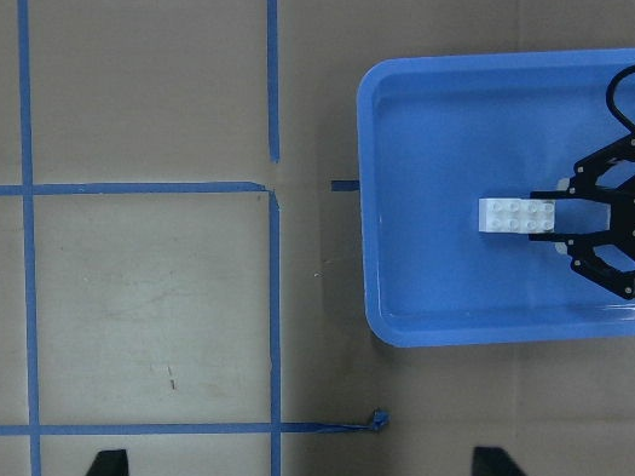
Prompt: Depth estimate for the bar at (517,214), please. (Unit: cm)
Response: 52.7 centimeters.

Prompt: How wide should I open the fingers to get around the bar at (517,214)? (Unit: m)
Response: 0.033 meters.

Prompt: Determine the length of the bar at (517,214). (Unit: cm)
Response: 6.8 centimeters.

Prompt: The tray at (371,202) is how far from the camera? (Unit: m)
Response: 0.518 meters.

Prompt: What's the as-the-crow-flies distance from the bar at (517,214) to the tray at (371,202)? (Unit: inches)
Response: 5.5 inches.

